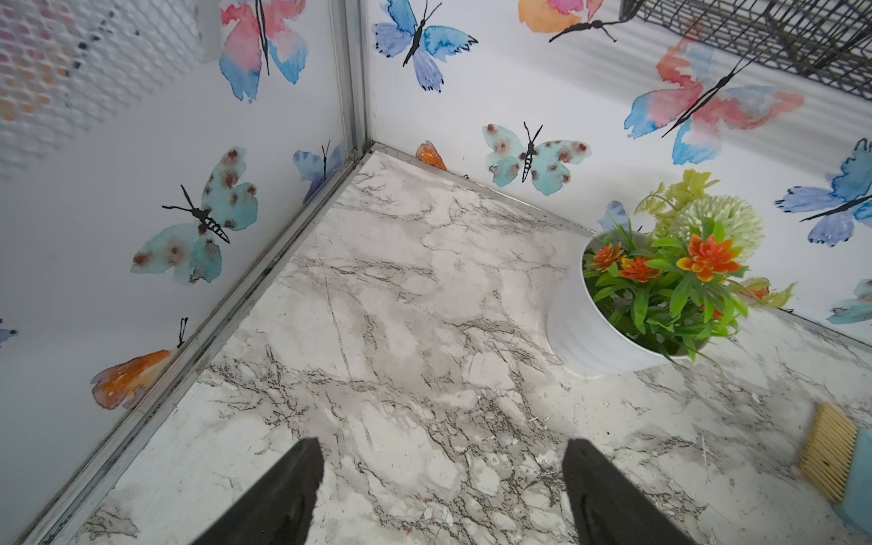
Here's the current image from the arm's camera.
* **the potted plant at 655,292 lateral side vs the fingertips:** right
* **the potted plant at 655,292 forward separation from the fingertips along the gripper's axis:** 6 inches
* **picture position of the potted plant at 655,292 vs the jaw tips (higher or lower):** higher
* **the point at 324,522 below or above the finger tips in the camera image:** below
